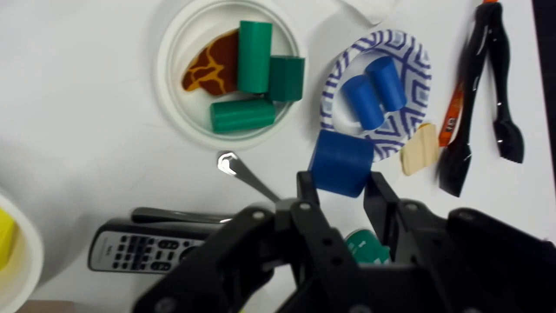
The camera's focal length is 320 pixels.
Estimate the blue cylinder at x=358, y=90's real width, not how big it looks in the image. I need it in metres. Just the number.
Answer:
0.030
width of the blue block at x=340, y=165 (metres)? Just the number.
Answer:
0.030
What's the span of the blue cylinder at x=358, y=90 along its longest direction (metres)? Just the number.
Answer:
0.066
